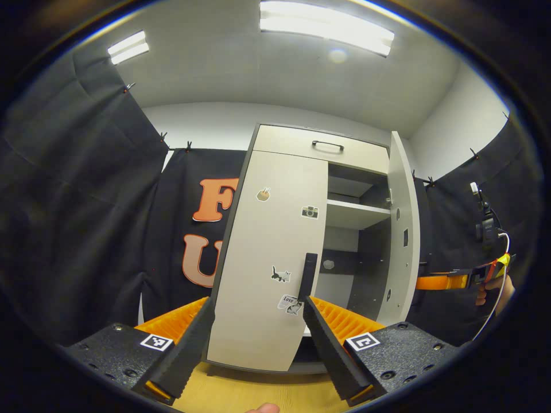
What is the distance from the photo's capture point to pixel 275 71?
144.4 cm

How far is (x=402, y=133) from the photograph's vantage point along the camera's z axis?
6.146 feet

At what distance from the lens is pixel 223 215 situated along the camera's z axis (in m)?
1.042

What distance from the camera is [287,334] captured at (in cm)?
39.1

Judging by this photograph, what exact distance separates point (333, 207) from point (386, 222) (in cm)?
22.2

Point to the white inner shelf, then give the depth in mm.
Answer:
[356,213], 571 mm

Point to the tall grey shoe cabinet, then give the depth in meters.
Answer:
(322, 149), 0.613 meters

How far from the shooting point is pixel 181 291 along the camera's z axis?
2.940 ft

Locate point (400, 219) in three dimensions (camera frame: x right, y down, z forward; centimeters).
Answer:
(36.3, 4.1, 44.1)

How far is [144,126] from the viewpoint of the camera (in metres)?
0.758

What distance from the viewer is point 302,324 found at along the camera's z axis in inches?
15.81

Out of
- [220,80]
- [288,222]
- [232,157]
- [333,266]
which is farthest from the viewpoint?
[220,80]

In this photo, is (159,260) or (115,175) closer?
(115,175)

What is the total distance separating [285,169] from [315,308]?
510 mm

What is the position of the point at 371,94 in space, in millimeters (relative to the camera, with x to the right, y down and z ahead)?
(1137, -1441, 1512)

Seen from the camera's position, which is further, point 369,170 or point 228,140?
point 228,140

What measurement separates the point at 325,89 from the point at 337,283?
82.17 inches

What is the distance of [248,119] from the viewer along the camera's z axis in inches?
72.90

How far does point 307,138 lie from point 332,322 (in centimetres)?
66.1
